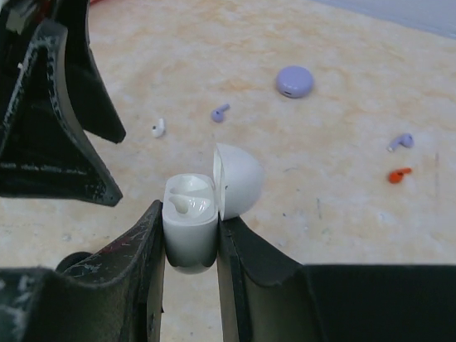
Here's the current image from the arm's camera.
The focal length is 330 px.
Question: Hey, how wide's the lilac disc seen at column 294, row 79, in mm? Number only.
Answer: 46

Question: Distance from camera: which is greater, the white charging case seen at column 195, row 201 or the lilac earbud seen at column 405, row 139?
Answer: lilac earbud

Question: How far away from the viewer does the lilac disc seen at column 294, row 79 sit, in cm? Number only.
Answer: 43.3

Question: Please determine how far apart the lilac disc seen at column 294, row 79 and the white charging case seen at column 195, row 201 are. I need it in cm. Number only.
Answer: 36.0

